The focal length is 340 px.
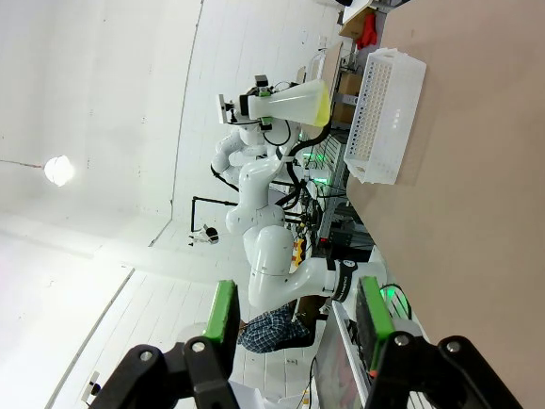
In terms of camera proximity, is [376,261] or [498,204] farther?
[376,261]

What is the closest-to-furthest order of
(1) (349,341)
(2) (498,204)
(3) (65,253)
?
(2) (498,204) < (1) (349,341) < (3) (65,253)

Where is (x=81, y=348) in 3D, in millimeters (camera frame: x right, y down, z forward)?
(-1737, 1288, 2564)

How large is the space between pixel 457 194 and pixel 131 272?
379.7 centimetres

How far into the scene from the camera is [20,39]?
3.632 metres

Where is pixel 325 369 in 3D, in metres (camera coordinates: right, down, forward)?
(0.197, 0.631, 1.191)

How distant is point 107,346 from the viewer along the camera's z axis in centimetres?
269.1

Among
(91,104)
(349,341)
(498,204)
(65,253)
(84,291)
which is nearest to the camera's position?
(498,204)

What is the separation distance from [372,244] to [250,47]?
9.714 feet

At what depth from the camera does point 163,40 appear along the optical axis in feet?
12.714

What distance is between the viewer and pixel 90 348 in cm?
261.2

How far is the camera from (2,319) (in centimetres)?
251.1

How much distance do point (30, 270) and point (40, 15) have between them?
139.16 inches

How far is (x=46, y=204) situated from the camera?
4588mm

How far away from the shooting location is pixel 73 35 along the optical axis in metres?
3.763

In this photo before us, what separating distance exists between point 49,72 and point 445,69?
518.5 centimetres

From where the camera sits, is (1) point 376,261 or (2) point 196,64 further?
(2) point 196,64

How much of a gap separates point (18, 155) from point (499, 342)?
235.66 inches

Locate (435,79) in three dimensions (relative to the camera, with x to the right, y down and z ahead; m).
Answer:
(0.305, -0.236, 0.565)

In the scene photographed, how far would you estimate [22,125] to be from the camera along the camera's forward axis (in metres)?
4.169

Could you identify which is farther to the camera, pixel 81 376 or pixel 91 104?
pixel 91 104

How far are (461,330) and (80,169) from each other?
5.250 meters

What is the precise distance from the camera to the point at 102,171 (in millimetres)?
4571
